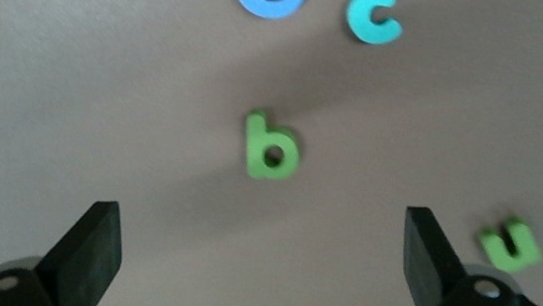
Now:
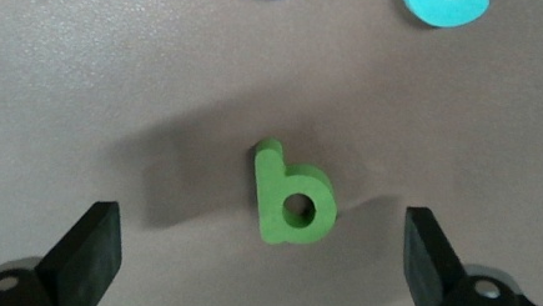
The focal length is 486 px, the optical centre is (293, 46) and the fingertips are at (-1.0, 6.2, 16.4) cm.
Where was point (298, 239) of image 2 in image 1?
[273, 176]
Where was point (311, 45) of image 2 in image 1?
[288, 49]
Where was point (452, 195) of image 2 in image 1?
[374, 152]
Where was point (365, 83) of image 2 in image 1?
[321, 75]
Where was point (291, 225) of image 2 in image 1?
[268, 166]
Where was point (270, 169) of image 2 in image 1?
[256, 127]
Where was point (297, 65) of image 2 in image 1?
[278, 61]
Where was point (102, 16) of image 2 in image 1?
[153, 22]
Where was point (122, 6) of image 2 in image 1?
[166, 16]
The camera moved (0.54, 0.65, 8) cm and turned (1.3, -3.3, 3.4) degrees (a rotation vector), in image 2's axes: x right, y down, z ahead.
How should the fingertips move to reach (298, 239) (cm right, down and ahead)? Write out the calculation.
In image 1: (273, 176)
Lens distortion: small
Without the rotation = (273, 176) rotated by (-1.3, 3.3, -3.4) degrees = (309, 188)
Disparity in y = 188 - 239 = -51 px
Pixels from centre = 188 - 46 = 142 px
Depth = (focal length × move down - pixels from centre × move ahead) / disparity = (486 × 0.65 - 142 × 8) / (-51) = (315.9 - 1136) / (-51) = -820.1 / (-51) = 16.1 cm
Right of the camera = (x - centre x) × depth / focal length = (298 - 293) × 16.1 / 486 = 0.2 cm
Down from the camera = (y - centre y) × depth / focal length = (239 - 46) × 16.1 / 486 = 6.4 cm
Offset = (right, down, depth) - fingertips = (0.2, 6.4, 16.1) - (-1.0, 6.2, 16.4) = (1.2, 0.2, -0.3) cm
Between the fingers? yes
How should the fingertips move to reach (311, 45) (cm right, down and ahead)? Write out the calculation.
In image 1: (288, 49)
Lens distortion: small
Without the rotation = (288, 49) rotated by (-1.3, 3.3, -3.4) degrees = (317, 59)
Disparity in y = 59 - 45 = 14 px
Pixels from centre = 59 - 46 = 13 px
Depth = (focal length × move down - pixels from centre × move ahead) / disparity = (486 × 0.65 - 13 × 8) / 14 = (315.9 - 104) / 14 = 211.9 / 14 = 15.1 cm
Right of the camera = (x - centre x) × depth / focal length = (311 - 293) × 15.1 / 486 = 0.6 cm
Down from the camera = (y - centre y) × depth / focal length = (45 - 46) × 15.1 / 486 = 0.0 cm
Offset = (right, down, depth) - fingertips = (0.6, 0.0, 15.1) - (-1.0, 6.2, 16.4) = (1.6, -6.2, -1.3) cm
Between the fingers? no
